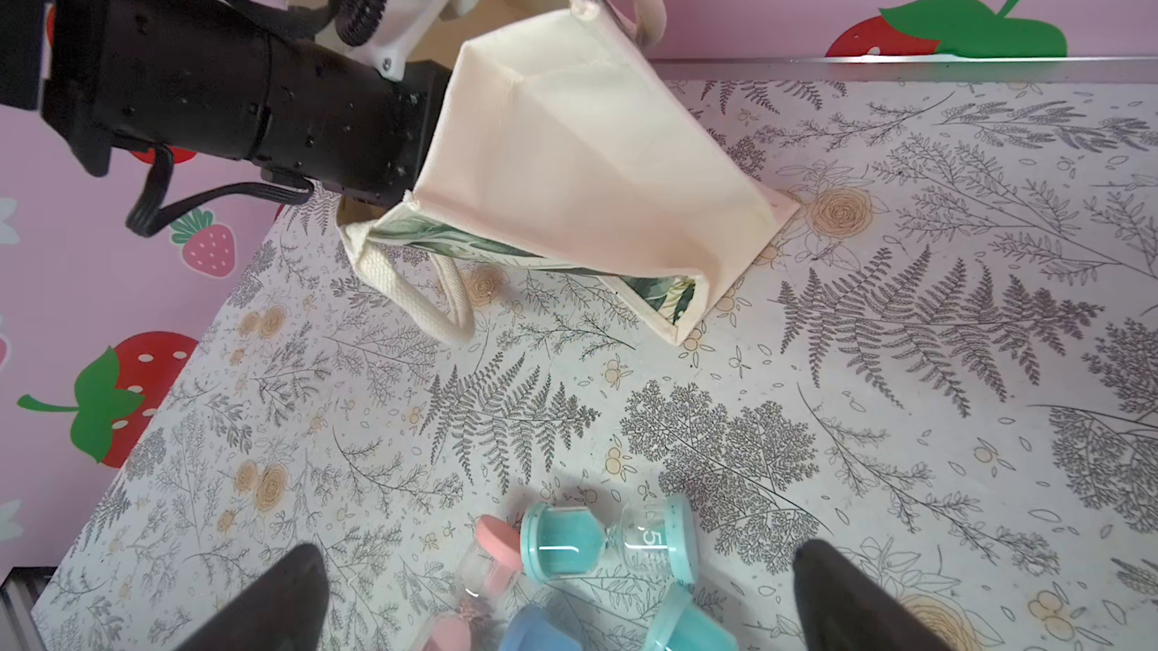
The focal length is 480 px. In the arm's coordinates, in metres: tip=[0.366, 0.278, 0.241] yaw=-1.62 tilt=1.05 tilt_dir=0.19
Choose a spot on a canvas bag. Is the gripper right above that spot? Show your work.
Canvas bag: pixel (583, 160)
Where the gripper would land: (707, 598)
Gap right in the picture: about -0.009 m
Gap up in the picture: about 0.158 m
Picture right, in the arm's axes = (cos(yaw), sin(yaw)) = (cos(-1.62), sin(-1.62)) = (-0.049, -0.999)
Picture up, in the arm's axes = (-sin(yaw), cos(yaw)) = (0.999, -0.049)
Move = gap right * picture right + gap up * picture up = -0.009 * (-0.049, -0.999) + 0.158 * (0.999, -0.049) = (0.158, 0.001) m
Target = tip + move = (0.366, 0.278) + (0.158, 0.001) = (0.524, 0.279) m
Distance to move = sqrt(0.158^2 + 0.001^2) = 0.158 m
Lined up (within 0.02 m)? 0.158 >= 0.02, so no
